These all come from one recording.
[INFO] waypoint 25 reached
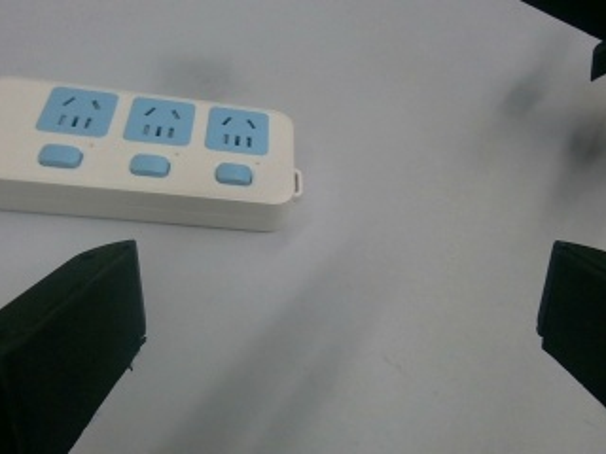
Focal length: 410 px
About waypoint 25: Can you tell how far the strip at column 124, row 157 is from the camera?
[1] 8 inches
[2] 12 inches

1

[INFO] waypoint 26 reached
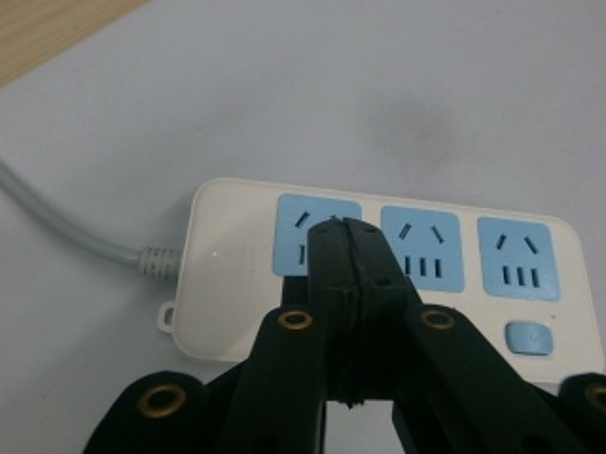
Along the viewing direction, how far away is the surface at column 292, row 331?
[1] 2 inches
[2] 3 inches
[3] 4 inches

2

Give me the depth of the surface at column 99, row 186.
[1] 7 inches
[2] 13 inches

1

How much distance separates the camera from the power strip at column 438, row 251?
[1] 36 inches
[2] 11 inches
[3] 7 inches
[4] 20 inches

3

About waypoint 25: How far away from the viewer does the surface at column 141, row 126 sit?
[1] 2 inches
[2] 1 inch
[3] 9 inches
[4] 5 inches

3

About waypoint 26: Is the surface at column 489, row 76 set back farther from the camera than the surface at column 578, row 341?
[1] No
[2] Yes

2

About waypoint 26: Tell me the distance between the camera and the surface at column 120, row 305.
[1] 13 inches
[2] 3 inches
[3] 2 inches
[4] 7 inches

4

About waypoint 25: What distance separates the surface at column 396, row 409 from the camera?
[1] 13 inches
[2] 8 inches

2

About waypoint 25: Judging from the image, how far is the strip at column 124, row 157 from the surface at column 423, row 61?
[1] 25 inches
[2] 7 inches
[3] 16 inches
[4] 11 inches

4

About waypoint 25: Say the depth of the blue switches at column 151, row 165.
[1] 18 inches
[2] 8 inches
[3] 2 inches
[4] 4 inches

2

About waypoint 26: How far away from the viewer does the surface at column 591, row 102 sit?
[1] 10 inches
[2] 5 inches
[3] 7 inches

1

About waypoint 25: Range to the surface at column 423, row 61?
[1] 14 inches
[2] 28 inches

1

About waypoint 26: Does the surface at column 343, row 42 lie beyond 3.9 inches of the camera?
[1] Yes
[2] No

1

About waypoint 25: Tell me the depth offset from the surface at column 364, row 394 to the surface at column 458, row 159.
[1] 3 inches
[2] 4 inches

2

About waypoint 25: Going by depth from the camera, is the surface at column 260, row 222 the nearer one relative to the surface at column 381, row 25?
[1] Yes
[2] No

1

